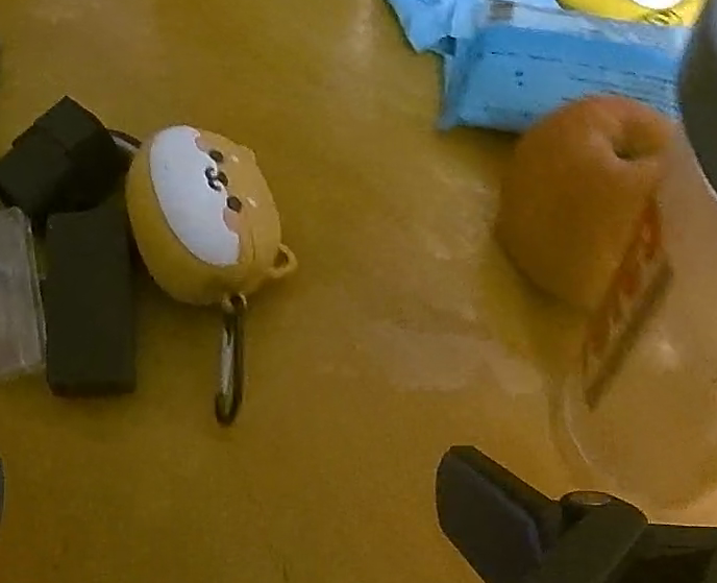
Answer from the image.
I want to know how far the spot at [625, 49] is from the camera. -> About 32.1 centimetres
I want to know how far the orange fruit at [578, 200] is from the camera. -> About 26.0 centimetres
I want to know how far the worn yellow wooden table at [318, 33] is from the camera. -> About 37.9 centimetres
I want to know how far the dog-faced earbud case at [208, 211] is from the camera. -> About 26.3 centimetres
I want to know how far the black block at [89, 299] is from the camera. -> About 26.8 centimetres
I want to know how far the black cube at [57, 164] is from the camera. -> About 28.4 centimetres
